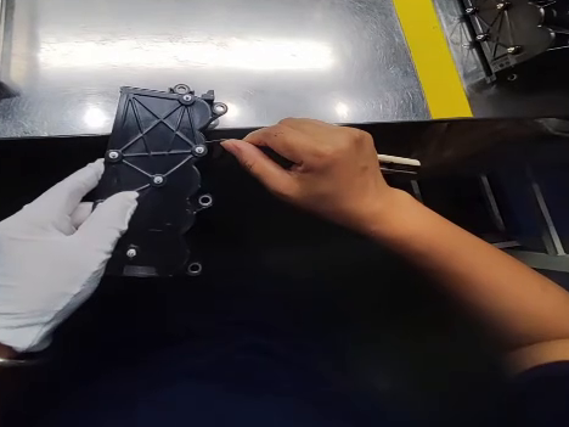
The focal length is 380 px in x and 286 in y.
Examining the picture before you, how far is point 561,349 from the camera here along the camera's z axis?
0.987ft

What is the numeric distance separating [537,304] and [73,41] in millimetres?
434

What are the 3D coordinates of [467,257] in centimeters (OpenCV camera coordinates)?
(12.5, 3.7, 29.3)

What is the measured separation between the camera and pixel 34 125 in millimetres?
266

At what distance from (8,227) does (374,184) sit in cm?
22.5

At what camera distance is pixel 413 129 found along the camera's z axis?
31.28 inches

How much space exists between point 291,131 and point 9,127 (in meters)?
0.213

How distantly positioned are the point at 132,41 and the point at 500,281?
371 mm

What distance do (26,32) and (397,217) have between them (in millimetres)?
373

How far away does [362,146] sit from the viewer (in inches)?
9.96

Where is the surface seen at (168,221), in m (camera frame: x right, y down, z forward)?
(-0.078, 0.007, 0.263)

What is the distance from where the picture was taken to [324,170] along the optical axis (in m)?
0.236

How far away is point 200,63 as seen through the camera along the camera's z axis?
30.1 centimetres

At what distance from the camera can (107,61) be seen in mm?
277

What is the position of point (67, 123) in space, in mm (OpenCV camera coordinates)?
(-169, -90, 273)

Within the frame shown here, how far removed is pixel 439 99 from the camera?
378 mm

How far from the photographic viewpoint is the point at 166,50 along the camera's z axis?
0.291 metres
